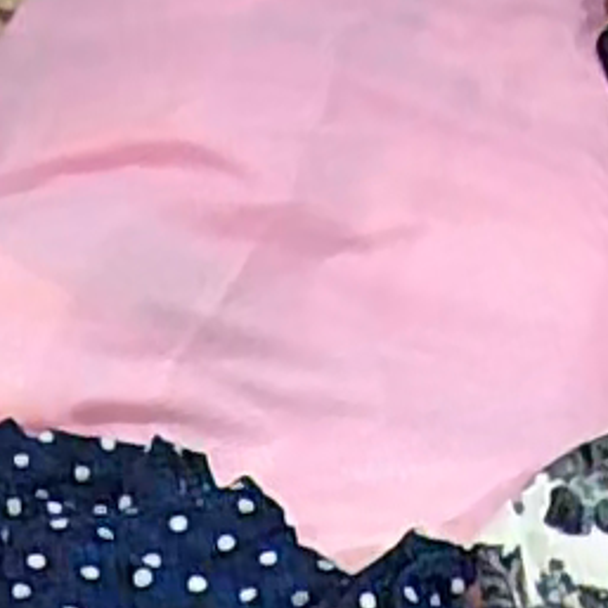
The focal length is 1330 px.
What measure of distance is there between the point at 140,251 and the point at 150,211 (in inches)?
1.72

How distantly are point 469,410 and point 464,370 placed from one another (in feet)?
0.118

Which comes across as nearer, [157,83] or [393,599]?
[393,599]

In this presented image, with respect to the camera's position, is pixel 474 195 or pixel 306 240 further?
pixel 474 195

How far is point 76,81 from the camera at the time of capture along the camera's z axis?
1.128 meters

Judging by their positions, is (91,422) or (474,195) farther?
(474,195)

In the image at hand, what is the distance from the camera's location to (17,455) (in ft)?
2.282

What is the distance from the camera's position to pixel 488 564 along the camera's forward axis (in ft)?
2.126

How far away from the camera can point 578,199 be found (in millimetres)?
1039

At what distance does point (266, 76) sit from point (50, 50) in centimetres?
20.8

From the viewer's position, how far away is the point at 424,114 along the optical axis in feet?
3.430

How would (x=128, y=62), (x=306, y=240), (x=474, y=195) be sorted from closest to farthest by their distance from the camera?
(x=306, y=240), (x=474, y=195), (x=128, y=62)

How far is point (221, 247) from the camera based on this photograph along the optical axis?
2.749 ft

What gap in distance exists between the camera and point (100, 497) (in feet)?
2.268

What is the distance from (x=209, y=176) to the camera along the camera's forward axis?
0.895 metres

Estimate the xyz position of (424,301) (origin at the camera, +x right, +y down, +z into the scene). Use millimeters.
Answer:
(79, -1, 896)

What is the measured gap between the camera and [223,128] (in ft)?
3.228

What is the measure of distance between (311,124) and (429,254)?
15.1 cm

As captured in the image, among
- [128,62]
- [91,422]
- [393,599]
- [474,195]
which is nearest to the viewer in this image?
[393,599]

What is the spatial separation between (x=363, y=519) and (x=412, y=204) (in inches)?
10.70

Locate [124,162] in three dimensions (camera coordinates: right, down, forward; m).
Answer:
(-0.124, -0.097, 0.923)

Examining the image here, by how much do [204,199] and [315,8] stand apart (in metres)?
0.361

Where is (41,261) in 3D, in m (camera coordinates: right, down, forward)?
(-0.161, -0.026, 0.809)
